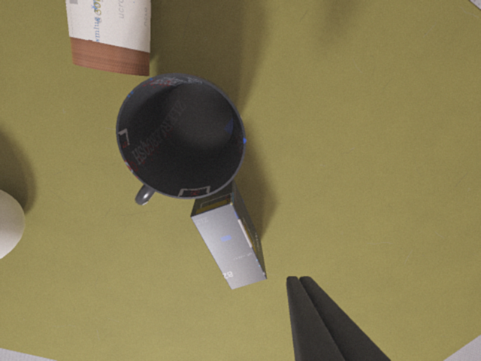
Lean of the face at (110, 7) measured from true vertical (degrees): 66
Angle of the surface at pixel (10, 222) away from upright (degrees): 2
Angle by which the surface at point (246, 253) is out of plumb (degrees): 90
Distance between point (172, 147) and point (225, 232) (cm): 8.8
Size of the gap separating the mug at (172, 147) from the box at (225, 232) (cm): 1.8
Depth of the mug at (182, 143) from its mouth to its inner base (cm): 6.3
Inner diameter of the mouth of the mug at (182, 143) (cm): 7.5
